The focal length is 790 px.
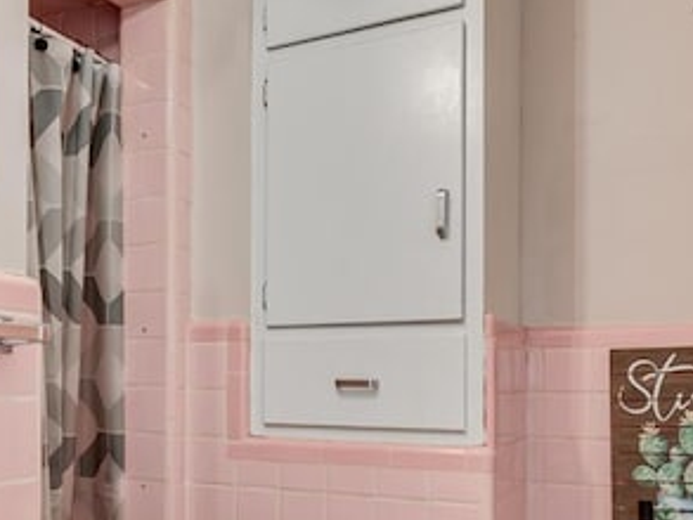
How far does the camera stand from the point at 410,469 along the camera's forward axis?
1.57 metres

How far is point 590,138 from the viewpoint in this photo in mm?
1994

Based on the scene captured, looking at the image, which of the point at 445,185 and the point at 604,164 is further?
the point at 604,164

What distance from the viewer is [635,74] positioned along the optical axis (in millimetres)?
1988

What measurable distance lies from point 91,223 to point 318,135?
561mm

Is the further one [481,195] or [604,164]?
[604,164]

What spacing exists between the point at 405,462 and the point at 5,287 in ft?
2.82

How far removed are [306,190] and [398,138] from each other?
0.70 ft

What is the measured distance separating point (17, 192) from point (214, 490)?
2.86ft

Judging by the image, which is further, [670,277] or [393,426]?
[670,277]

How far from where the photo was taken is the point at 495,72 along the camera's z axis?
1716 mm

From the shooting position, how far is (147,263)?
178 centimetres

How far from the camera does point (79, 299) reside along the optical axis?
1.71 meters

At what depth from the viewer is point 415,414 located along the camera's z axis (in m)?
1.57

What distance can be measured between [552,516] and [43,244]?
1313 mm

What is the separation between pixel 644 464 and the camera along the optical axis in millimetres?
1807

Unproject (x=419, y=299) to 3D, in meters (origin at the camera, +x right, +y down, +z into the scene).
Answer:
(0.14, 0.08, 1.59)

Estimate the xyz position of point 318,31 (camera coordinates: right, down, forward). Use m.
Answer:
(-0.07, -0.47, 1.75)

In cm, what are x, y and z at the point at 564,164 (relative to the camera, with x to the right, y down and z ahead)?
(49, -21, 200)

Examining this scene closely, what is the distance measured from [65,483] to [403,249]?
34.9 inches

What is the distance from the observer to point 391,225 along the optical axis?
163cm
